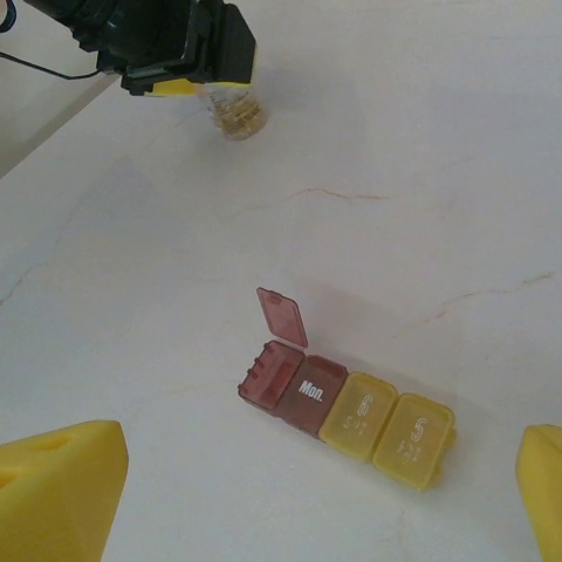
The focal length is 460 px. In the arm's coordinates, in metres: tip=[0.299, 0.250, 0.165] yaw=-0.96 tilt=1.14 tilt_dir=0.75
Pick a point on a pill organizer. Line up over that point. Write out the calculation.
Pill organizer: pixel (355, 412)
Where the gripper would land: (412, 547)
Error right in the image: about -0.019 m
Error up in the image: about 0.057 m
Image right, in the arm's axes = (cos(yaw), sin(yaw)) = (cos(-0.96), sin(-0.96)) = (0.574, -0.819)
Image up, in the arm's axes = (-sin(yaw), cos(yaw)) = (0.819, 0.574)
Move = error right * image right + error up * image up = -0.019 * (0.574, -0.819) + 0.057 * (0.819, 0.574) = (0.036, 0.048) m
New position = tip + move = (0.299, 0.250) + (0.036, 0.048) = (0.335, 0.298) m
Distance to move = sqrt(0.036^2 + 0.048^2) = 0.060 m
Already lined up (within 0.02 m)? 0.060 >= 0.02, so no
